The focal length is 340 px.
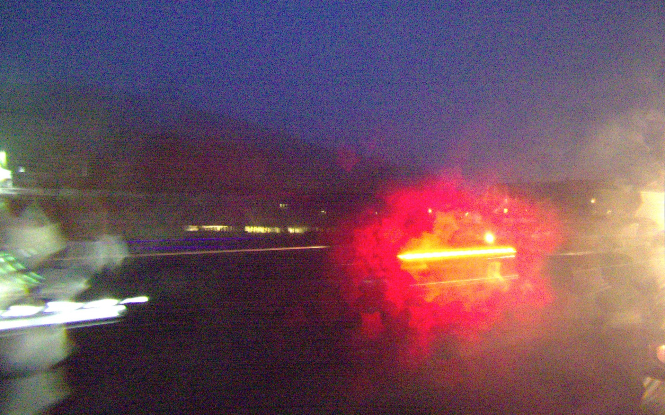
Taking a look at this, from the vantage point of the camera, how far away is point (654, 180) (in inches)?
1249

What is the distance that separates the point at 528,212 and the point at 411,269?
47.8 metres

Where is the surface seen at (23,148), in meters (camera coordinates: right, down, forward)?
(-23.49, -4.49, 25.73)

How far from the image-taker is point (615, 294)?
622 cm

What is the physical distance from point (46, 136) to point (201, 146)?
48.5 feet

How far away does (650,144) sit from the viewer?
31892 mm

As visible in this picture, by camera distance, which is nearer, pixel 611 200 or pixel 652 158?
pixel 652 158

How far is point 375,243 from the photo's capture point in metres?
2.71

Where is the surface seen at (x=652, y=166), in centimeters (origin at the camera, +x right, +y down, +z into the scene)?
(2960, -391, 3183)

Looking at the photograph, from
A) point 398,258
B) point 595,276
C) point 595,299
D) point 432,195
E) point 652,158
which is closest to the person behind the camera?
point 398,258

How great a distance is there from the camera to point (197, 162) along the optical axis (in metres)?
23.3

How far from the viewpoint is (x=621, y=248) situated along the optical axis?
45.5 feet

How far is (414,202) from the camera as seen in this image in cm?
342

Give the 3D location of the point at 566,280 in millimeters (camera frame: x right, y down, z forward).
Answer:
(5131, 1499, 7559)

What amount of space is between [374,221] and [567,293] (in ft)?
16.8

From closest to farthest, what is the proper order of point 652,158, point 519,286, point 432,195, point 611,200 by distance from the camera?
point 432,195 < point 519,286 < point 652,158 < point 611,200

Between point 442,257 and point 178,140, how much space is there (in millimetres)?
21646

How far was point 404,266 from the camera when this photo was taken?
115 inches

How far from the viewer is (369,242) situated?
2.69 meters

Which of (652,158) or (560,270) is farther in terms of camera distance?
(652,158)

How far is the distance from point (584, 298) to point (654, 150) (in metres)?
36.8

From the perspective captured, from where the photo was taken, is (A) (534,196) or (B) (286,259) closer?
(B) (286,259)

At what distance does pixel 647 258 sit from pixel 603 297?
7843 mm
